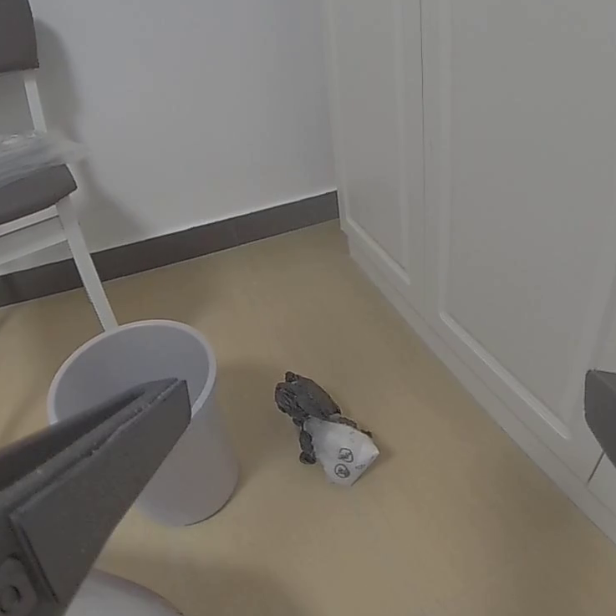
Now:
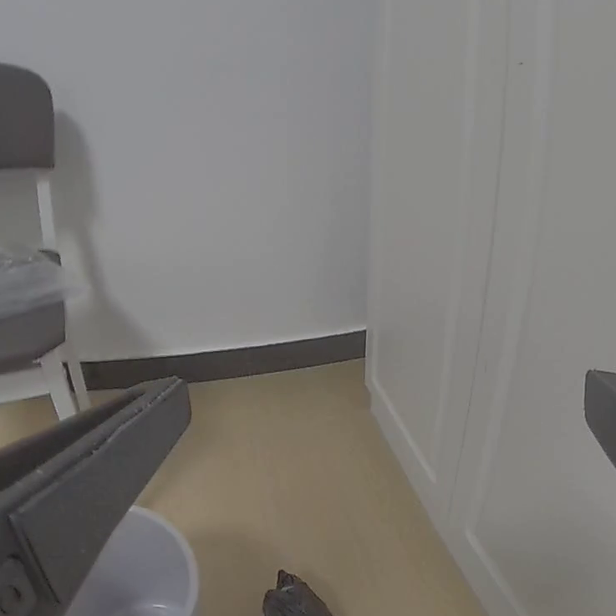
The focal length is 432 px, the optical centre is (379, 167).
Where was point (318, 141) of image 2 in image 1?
[273, 17]
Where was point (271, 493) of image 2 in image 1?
[271, 328]
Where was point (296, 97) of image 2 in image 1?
out of view
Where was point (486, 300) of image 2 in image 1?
[424, 88]
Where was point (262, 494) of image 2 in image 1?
[264, 330]
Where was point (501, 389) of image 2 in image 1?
[446, 158]
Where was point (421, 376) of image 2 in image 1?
[386, 188]
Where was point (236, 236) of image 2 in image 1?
[210, 112]
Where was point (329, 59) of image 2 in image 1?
out of view
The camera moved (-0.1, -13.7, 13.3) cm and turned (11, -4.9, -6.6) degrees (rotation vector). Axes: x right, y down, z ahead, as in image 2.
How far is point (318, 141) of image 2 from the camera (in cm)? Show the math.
Match in image 1: (273, 17)
Lens distortion: too large to triangulate
Depth by eye ≈ 99.9 cm
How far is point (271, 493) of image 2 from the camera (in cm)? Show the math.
Match in image 1: (271, 328)
Lens distortion: too large to triangulate
Depth by eye ≈ 69.9 cm
